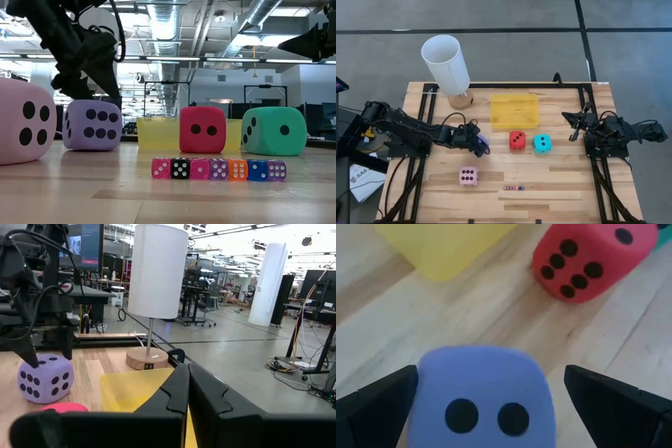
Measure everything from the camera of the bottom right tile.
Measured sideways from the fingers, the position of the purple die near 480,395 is 0.7 cm left.
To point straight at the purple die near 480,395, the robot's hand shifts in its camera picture down.
